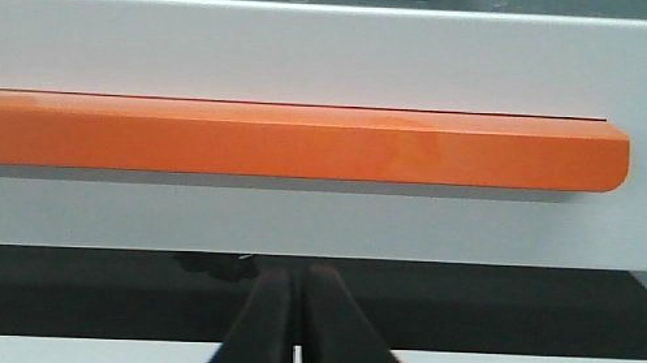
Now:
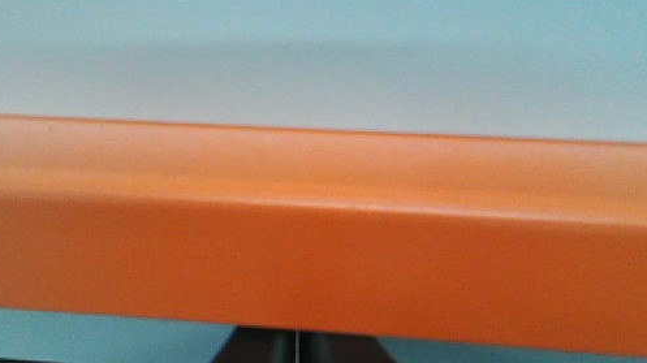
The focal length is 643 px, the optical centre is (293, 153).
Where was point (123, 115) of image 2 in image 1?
[99, 89]
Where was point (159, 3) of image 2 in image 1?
[122, 38]
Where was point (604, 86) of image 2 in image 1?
[306, 79]
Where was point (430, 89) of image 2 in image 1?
[237, 79]
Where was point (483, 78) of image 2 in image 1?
[258, 75]
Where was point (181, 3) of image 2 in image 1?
[131, 38]
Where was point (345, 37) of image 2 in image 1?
[201, 55]
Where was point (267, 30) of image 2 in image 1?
[168, 51]
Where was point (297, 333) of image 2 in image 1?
on the gripper
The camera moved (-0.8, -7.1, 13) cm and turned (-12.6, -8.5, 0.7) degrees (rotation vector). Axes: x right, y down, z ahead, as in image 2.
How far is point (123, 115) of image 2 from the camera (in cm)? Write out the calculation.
In image 1: (99, 89)
Lens distortion: small
Without the rotation = (99, 89) rotated by (12.6, 8.5, -0.7) degrees = (192, -53)
Parallax in y = -53 − 115 = -168 px
Pixels from centre = -53 − 153 = -206 px
Depth = (focal length × move down − pixels from centre × move ahead) ÷ parallax = (643 × (-7.1) − (-206) × 13) ÷ (-168) = (-4565.3 − (-2678)) ÷ (-168) = -1887.3 ÷ (-168) = 11.2 cm
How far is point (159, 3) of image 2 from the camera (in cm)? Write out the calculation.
In image 1: (122, 38)
Lens distortion: small
Without the rotation = (122, 38) rotated by (12.6, 8.5, -0.7) degrees = (211, -109)
Parallax in y = -109 − 3 = -112 px
Pixels from centre = -109 − 153 = -262 px
Depth = (focal length × move down − pixels from centre × move ahead) ÷ parallax = (643 × (-7.1) − (-262) × 13) ÷ (-112) = (-4565.3 − (-3406)) ÷ (-112) = -1159.3 ÷ (-112) = 10.4 cm
